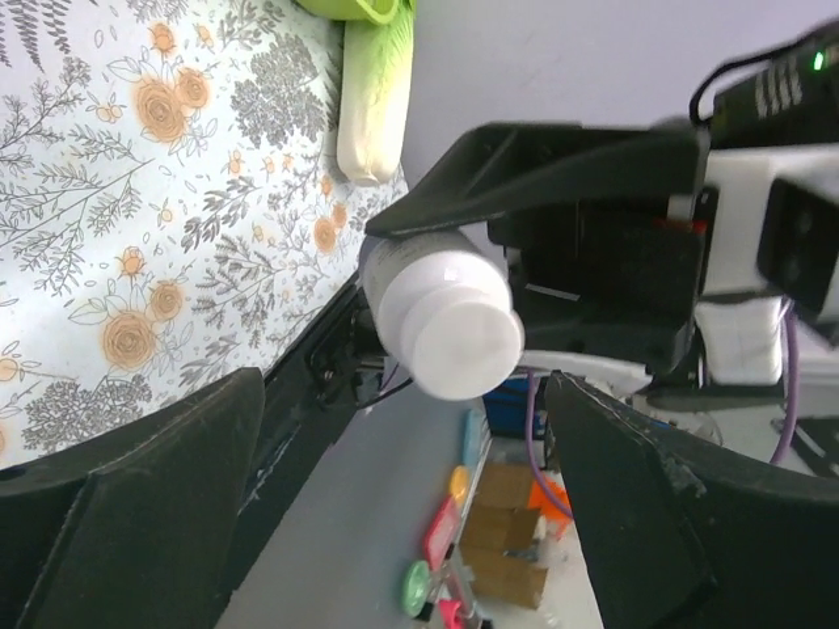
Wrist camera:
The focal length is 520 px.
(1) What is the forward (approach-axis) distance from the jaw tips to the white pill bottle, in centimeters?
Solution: approx. 2.9cm
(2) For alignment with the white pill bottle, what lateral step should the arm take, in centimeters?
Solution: right: 1.1cm
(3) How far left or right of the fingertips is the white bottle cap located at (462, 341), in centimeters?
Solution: right: 1.8cm
